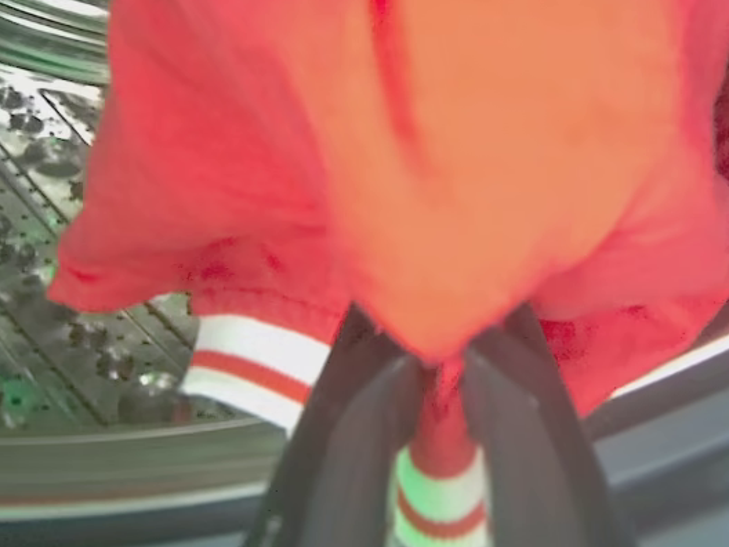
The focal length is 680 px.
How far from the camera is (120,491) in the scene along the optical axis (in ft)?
0.545

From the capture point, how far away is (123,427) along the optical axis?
0.583ft

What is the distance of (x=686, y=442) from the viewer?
158 mm

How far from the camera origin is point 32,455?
0.165 meters

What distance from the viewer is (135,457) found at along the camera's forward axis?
172mm

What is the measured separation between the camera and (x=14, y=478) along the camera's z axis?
16.0cm

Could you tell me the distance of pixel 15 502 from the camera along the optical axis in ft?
0.514

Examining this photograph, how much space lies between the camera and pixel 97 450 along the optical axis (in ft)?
0.559

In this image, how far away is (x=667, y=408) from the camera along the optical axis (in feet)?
0.544
